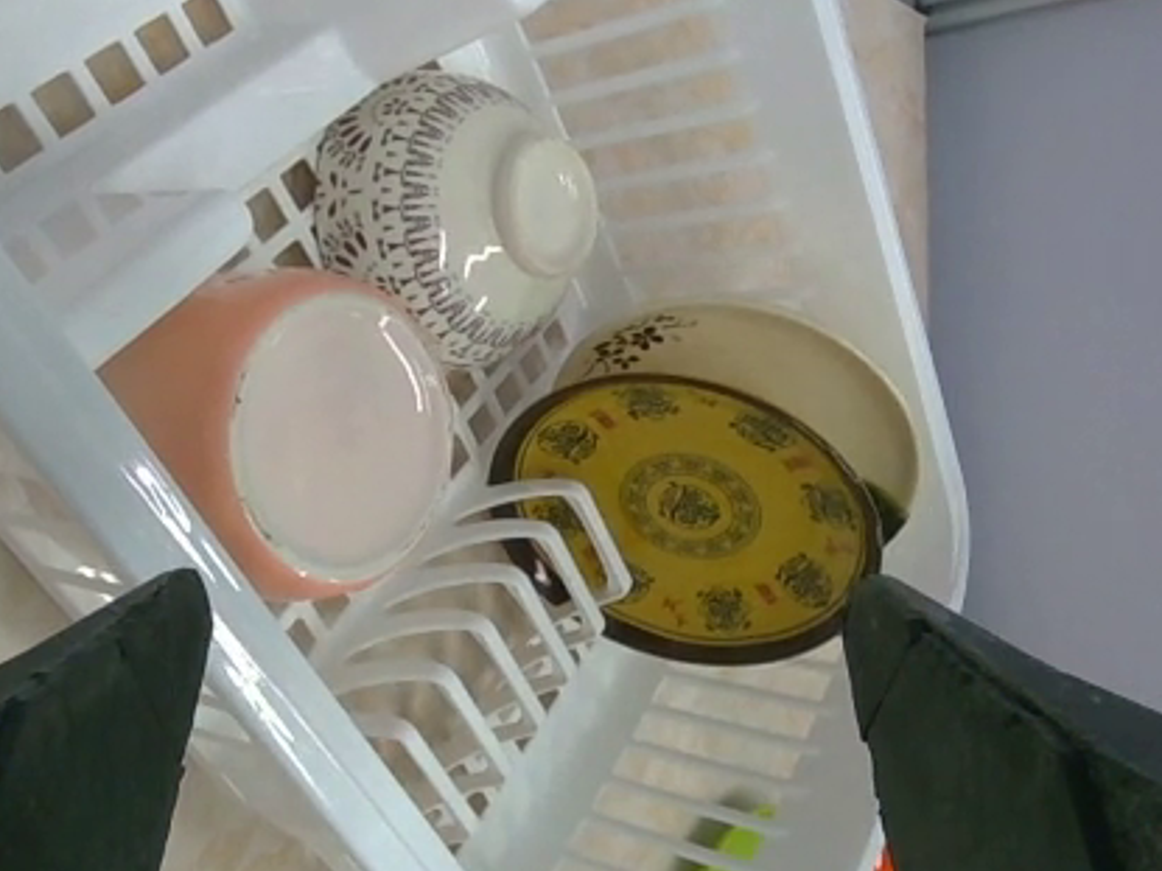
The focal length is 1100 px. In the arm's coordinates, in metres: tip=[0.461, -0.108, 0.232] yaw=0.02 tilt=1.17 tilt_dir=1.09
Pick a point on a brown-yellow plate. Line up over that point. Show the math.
Brown-yellow plate: pixel (740, 519)
Spot straight below the gripper: (241, 590)
Offset right in the image: about 0.255 m
Offset up in the image: about 0.017 m
Image right, in the arm's axes = (cos(yaw), sin(yaw)) = (cos(0.02), sin(0.02)) = (1.000, 0.020)
Image up, in the arm's axes = (-sin(yaw), cos(yaw)) = (-0.020, 1.000)
Move = offset right * image right + offset up * image up = 0.255 * (1.000, 0.020) + 0.017 * (-0.020, 1.000) = (0.255, 0.022) m
New position = tip + move = (0.461, -0.108) + (0.255, 0.022) = (0.716, -0.086) m
Distance to move = sqrt(0.255^2 + 0.022^2) = 0.256 m
Already lined up (within 0.02 m)? 0.256 >= 0.02, so no
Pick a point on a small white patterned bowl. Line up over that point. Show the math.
Small white patterned bowl: pixel (455, 203)
Spot straight below the gripper: (241, 590)
Offset right in the image: about 0.135 m
Offset up in the image: about 0.120 m
Image right, in the arm's axes = (cos(yaw), sin(yaw)) = (cos(0.02), sin(0.02)) = (1.000, 0.020)
Image up, in the arm's axes = (-sin(yaw), cos(yaw)) = (-0.020, 1.000)
Move = offset right * image right + offset up * image up = 0.135 * (1.000, 0.020) + 0.120 * (-0.020, 1.000) = (0.133, 0.123) m
New position = tip + move = (0.461, -0.108) + (0.133, 0.123) = (0.594, 0.015) m
Distance to move = sqrt(0.133^2 + 0.123^2) = 0.181 m
Already lined up (within 0.02 m)? 0.181 >= 0.02, so no
